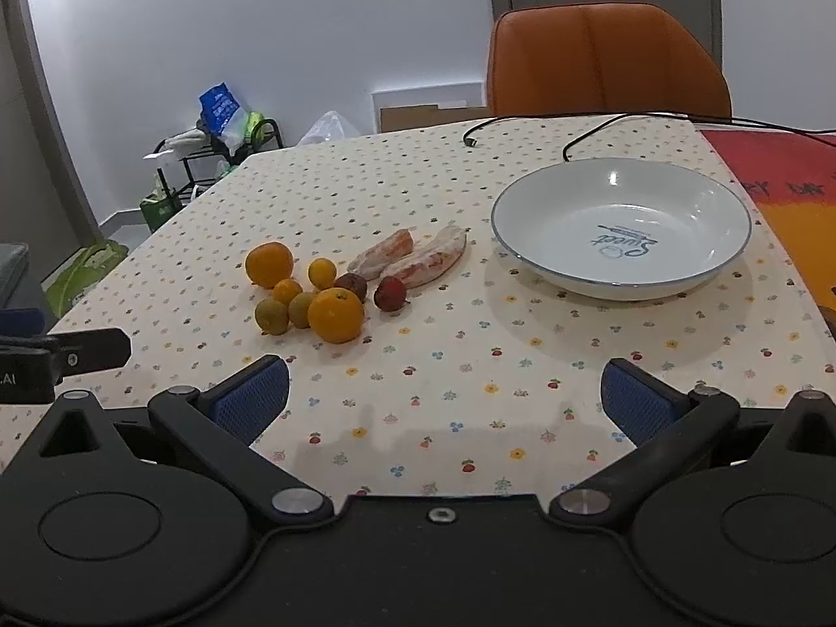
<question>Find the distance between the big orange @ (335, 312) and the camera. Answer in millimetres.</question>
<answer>roughly 325 mm</answer>
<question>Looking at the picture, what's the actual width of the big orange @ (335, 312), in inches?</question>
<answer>roughly 1.5 in</answer>
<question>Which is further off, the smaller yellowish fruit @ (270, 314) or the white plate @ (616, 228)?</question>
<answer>the white plate</answer>
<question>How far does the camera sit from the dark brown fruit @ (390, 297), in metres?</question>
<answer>roughly 0.352 m</answer>
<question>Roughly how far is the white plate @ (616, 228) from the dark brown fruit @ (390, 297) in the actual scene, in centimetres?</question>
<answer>roughly 20.1 cm</answer>
